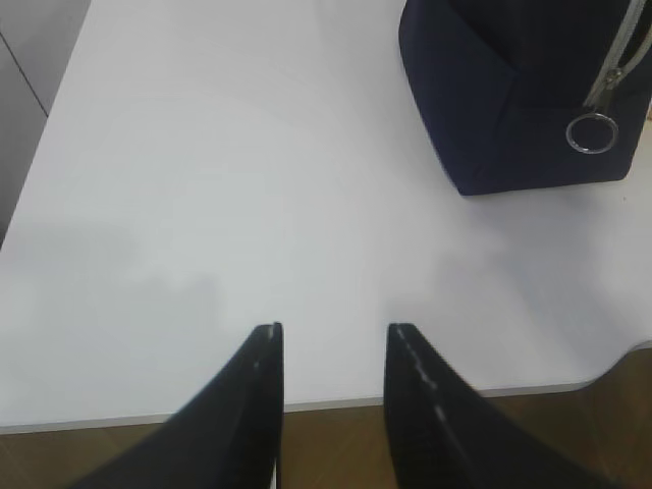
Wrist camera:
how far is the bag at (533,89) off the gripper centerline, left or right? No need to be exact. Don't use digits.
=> right one hundred twenty-eight millimetres
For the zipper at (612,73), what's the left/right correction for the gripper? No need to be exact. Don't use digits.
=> right one hundred seventy-four millimetres
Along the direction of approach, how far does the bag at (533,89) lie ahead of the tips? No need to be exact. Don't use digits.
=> two hundred thirty-one millimetres
